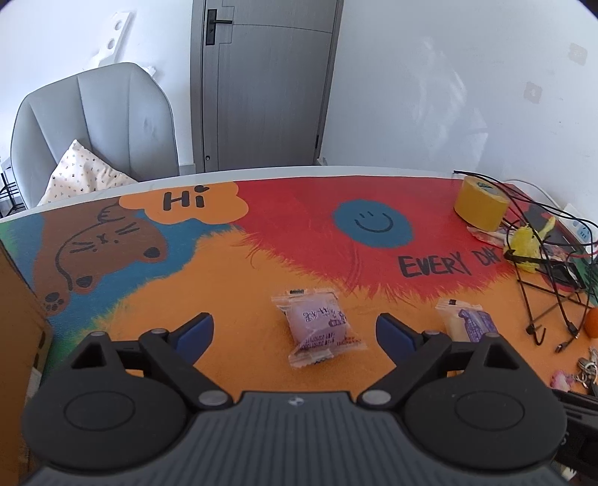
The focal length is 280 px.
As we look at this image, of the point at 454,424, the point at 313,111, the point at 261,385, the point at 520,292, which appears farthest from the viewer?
the point at 313,111

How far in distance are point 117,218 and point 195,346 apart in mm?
227

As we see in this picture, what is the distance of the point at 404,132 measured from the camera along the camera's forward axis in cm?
98.5

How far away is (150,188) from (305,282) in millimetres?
236

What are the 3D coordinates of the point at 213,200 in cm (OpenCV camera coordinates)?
(-9.2, -5.7, 30.3)

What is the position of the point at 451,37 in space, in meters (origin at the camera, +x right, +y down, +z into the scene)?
(0.523, -0.713, 0.609)

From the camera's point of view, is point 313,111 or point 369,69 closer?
point 369,69

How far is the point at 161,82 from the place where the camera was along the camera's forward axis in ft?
4.112

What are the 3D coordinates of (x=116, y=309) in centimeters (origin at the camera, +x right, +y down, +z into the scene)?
(-14.0, 4.6, 18.3)

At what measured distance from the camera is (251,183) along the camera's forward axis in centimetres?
33.8

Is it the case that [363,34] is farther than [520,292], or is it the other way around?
[363,34]

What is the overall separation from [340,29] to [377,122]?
2.491 feet

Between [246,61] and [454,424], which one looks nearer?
[454,424]

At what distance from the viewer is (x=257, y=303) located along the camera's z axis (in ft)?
0.680

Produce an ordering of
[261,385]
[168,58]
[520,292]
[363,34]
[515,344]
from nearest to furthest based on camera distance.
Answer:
[261,385] < [515,344] < [520,292] < [363,34] < [168,58]

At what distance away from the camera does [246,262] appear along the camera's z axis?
0.237 m

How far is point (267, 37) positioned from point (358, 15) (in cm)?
53.5

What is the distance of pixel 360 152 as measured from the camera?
53.37 inches

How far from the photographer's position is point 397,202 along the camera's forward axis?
0.344m

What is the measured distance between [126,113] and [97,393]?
2.561 ft

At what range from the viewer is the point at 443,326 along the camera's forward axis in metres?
0.204

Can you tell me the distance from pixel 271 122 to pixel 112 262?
5.425ft

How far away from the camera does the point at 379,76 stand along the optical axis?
3.472ft
